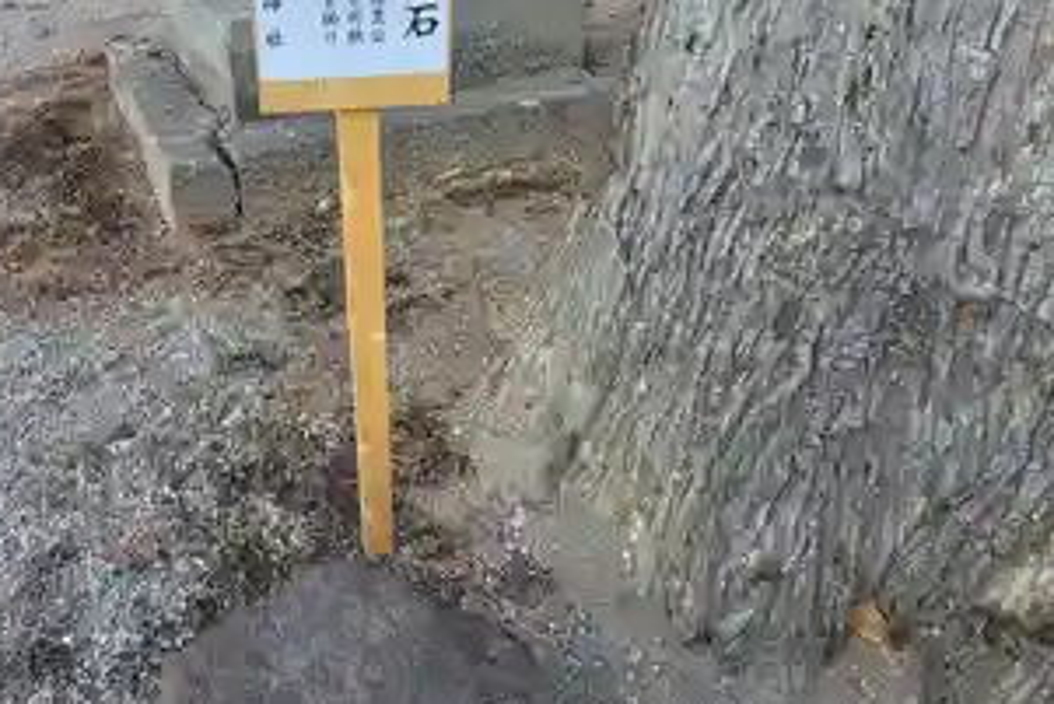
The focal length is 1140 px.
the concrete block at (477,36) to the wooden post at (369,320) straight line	1.29 m
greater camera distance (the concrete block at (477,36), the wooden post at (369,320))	the concrete block
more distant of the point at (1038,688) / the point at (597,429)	the point at (597,429)
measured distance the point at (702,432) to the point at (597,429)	0.20 m
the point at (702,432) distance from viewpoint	1.38 m
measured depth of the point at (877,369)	1.24 m
